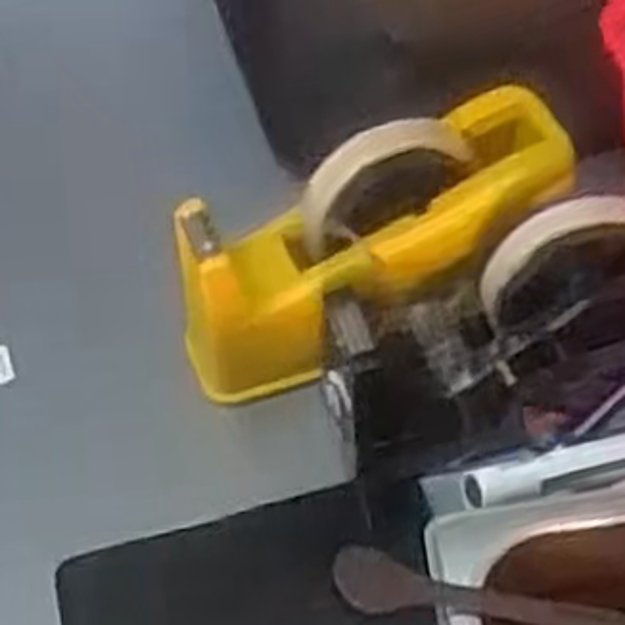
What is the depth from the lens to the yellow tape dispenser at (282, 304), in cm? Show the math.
Edges: (183, 314), (574, 174)
Real span across the view ~ 19.3 cm
Apparent span = sqrt((574 - 183)**2 + (314 - 174)**2) = 415 px
Focal length ~ 1360 px
Distance = focal length * real span / apparent span = 1360 * 19.3 / 415 = 63.2 cm
